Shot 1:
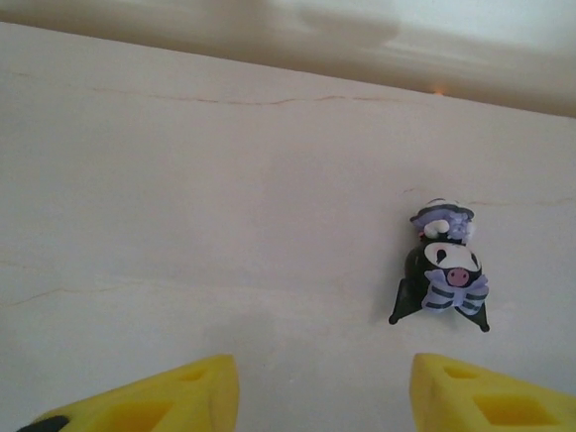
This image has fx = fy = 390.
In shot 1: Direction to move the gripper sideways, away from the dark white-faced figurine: left.
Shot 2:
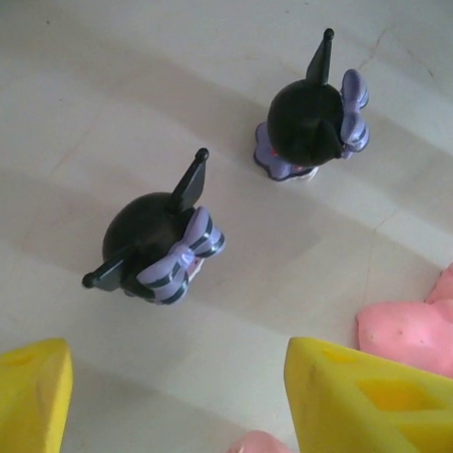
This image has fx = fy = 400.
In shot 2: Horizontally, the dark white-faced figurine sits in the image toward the left.
